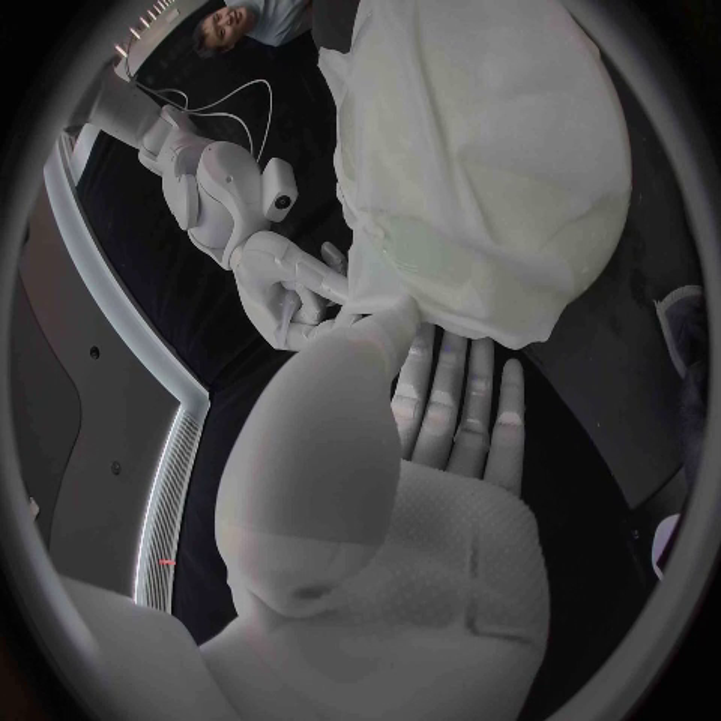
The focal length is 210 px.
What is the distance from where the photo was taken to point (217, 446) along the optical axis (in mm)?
1035

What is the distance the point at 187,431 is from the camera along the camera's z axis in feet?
3.45

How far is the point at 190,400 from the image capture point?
3.745ft

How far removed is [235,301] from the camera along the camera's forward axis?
42.68 inches

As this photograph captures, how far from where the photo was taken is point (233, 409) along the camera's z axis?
1.14 m

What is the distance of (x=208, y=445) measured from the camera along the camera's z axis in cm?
108.8

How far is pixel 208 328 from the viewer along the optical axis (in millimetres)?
1116

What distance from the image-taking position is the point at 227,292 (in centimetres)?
104.1

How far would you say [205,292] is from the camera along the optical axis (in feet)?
3.26
